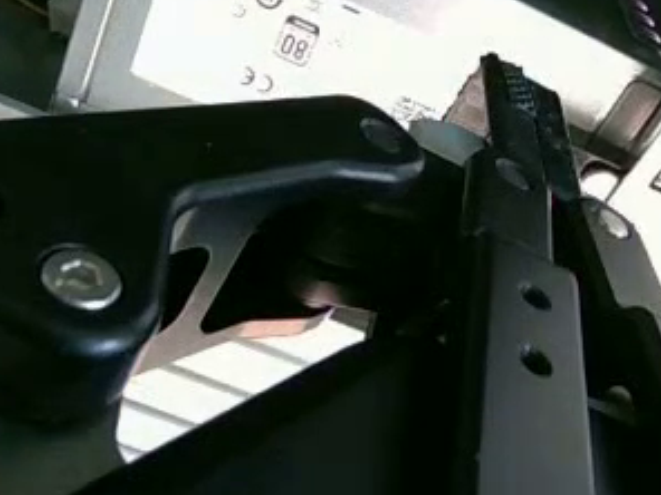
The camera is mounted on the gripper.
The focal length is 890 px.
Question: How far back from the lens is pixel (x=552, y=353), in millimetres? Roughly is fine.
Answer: 84 millimetres

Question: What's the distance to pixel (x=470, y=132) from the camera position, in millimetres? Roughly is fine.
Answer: 134 millimetres

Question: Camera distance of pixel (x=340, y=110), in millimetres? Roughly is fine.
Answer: 114 millimetres

